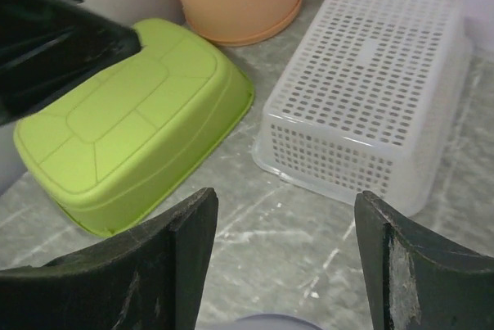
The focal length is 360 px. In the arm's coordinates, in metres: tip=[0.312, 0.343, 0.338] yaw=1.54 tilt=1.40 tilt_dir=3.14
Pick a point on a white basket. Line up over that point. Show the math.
White basket: pixel (361, 106)
Going straight down, the gripper lands at: (334, 304)
Offset right in the picture ≈ 0.048 m
Offset up in the picture ≈ 0.214 m
Picture right, in the arm's axes = (cos(yaw), sin(yaw)) = (cos(1.54), sin(1.54)) = (0.031, 1.000)
Picture up, in the arm's axes = (-sin(yaw), cos(yaw)) = (-1.000, 0.031)
Move = offset right × picture right + offset up × picture up = 0.048 × (0.031, 1.000) + 0.214 × (-1.000, 0.031) = (-0.213, 0.055) m
Target = tip + move = (0.312, 0.343) + (-0.213, 0.055) = (0.099, 0.398) m
Distance to move = √((-0.213)² + 0.055²) = 0.220 m
Lined up before moving (within 0.02 m)? 0.220 ≥ 0.02, so no
